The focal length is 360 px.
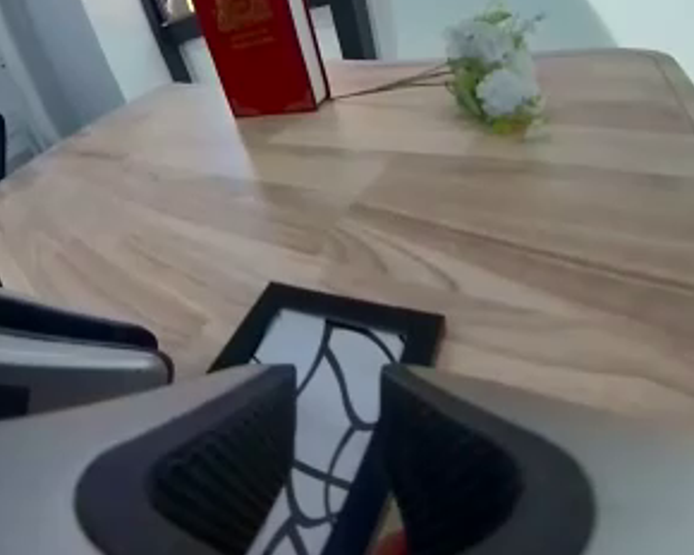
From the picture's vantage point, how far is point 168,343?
231mm

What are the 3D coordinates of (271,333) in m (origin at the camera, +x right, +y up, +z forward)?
(-0.043, -0.033, 0.208)

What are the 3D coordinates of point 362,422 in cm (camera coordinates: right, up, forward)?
(0.7, -6.5, 16.4)

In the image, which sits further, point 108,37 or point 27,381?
point 108,37

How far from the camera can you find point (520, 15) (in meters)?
0.715

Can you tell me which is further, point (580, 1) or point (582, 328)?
point (580, 1)

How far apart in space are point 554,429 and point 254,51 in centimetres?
53.0

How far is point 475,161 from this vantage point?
0.971 feet

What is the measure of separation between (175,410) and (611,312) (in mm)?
203

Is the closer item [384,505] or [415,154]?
[384,505]

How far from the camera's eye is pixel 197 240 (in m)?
0.306

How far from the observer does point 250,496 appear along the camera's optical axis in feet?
0.291

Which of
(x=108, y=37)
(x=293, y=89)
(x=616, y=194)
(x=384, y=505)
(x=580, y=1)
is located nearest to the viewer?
(x=384, y=505)

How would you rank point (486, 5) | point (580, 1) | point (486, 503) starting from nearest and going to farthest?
point (486, 503) → point (580, 1) → point (486, 5)

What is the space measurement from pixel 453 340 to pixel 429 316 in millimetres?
19

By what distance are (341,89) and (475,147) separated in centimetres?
29.0

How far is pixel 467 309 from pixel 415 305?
0.098ft

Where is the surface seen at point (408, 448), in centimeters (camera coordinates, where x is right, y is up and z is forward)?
(1.7, -4.8, 10.0)

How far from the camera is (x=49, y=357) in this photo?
0.096 metres

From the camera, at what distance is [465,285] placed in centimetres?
21.2

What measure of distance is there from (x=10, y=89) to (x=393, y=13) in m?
1.927

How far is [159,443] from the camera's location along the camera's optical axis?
0.200ft

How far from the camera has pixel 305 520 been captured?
14.1 centimetres
